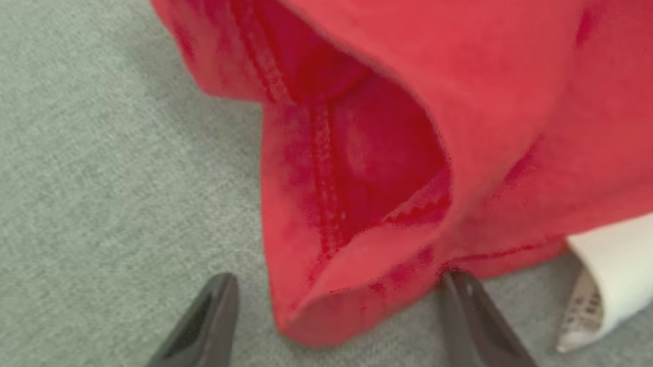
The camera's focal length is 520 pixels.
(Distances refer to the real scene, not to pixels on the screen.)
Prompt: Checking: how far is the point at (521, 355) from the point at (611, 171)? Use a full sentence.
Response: The estimated distance from the point at (611, 171) to the point at (521, 355) is 3.8 cm.

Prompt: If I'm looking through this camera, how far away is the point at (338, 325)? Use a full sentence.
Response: The camera sees the point at (338, 325) at a depth of 8.6 cm.

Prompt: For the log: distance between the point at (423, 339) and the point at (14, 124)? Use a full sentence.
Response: Between the point at (423, 339) and the point at (14, 124), the distance is 12.7 cm.

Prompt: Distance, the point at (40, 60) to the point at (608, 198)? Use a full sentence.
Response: The segment joining the point at (40, 60) and the point at (608, 198) has a length of 16.2 cm.

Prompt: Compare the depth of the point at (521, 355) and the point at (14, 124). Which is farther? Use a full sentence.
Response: Between the point at (521, 355) and the point at (14, 124), the more distant from the lens is the point at (14, 124).

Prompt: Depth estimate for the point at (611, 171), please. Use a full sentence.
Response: The point at (611, 171) is at a depth of 8.9 cm.

